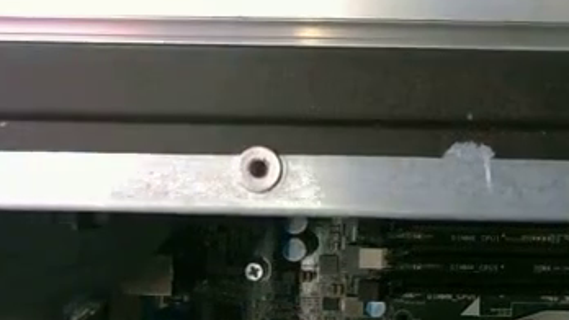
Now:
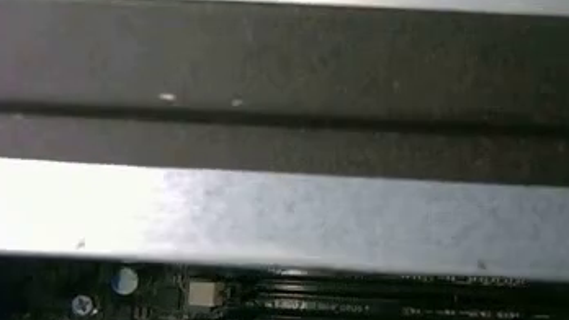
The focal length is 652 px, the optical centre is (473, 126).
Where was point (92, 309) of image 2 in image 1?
[262, 275]
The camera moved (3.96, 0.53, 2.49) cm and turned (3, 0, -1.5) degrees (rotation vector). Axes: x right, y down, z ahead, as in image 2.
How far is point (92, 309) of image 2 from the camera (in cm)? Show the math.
Match in image 1: (262, 275)
Lens distortion: small
Corrected for the turn = (262, 275) rotated by (-3, 0, 1.5) degrees = (255, 306)
Parallax in x = 255 - 92 = 163 px
Pixels from centre = 255 - 473 = -218 px
Depth = (focal length × move right - pixels from centre × move ahead) / parallax = (652 × 3.96 - (-218) × 2.49) / 163 = (2581.92 - (-542.82)) / 163 = 3124.74 / 163 = 19.2 cm
